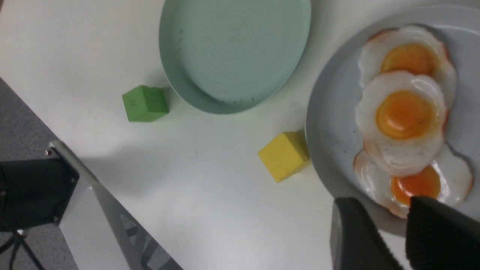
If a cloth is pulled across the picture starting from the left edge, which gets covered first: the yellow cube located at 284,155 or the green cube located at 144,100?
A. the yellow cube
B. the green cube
B
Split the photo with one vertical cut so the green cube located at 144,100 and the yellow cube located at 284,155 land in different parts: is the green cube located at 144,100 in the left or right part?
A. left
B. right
A
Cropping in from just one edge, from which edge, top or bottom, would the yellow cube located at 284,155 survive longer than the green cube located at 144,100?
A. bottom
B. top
B
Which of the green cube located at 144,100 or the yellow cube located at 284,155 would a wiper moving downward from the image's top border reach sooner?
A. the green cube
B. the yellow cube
A
